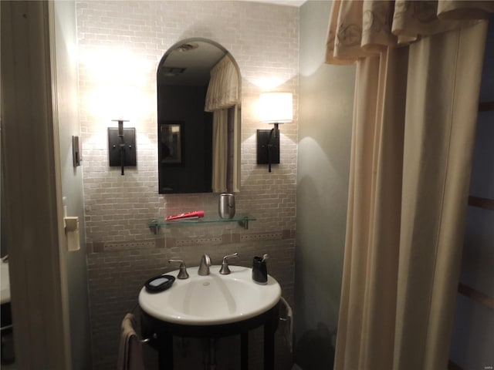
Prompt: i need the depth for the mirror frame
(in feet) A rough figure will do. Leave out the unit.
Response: 6

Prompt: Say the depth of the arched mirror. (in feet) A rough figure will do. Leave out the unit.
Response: 6

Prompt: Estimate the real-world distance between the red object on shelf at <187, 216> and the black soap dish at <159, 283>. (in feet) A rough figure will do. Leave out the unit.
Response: 1

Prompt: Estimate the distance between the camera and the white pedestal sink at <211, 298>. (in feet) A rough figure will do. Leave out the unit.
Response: 6

